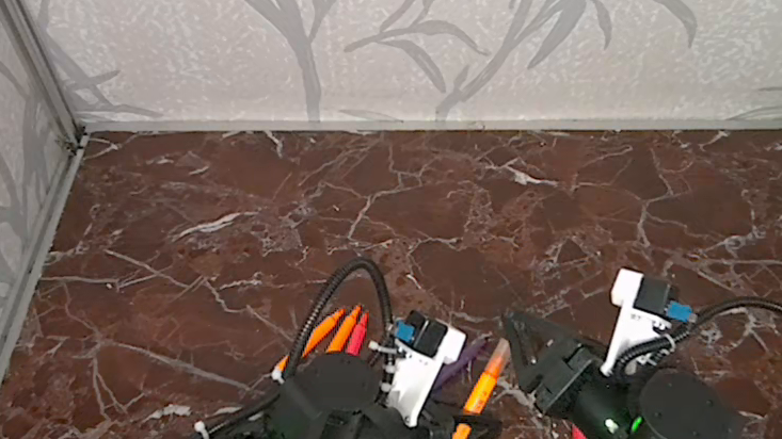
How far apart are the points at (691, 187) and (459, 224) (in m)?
0.36
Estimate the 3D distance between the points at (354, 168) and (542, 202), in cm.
28.6
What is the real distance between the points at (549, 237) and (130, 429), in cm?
59.8
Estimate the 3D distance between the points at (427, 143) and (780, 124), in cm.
58.0
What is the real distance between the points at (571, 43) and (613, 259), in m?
0.33
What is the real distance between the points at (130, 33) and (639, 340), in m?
0.85
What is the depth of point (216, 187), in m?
1.17
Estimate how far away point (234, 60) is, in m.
1.18
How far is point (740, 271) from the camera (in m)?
1.07
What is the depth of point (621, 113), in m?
1.27
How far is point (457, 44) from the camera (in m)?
1.17
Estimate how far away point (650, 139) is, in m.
1.23
